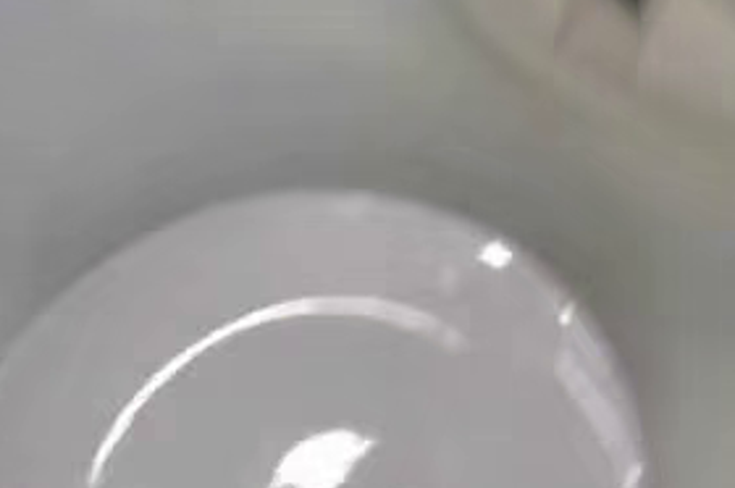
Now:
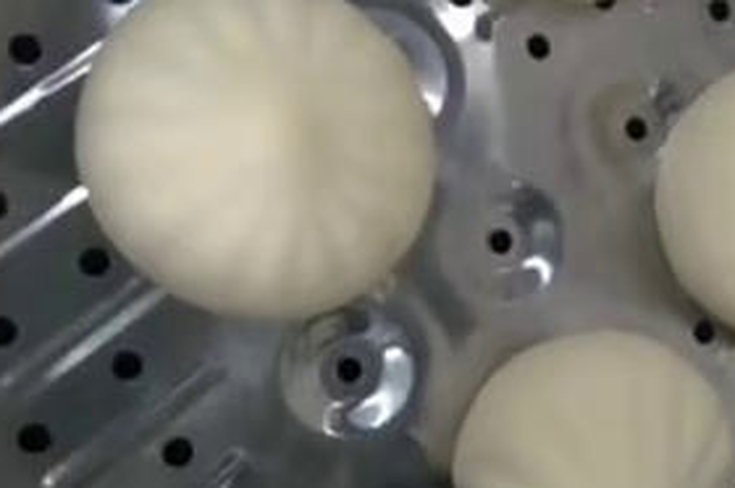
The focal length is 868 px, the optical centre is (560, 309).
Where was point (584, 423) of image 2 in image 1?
out of view
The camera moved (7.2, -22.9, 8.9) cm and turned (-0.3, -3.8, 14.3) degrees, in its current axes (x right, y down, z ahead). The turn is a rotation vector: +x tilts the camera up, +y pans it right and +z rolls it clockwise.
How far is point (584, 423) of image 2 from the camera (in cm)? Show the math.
In image 1: out of view, so can't triangulate
Depth by eye ≈ 22.9 cm
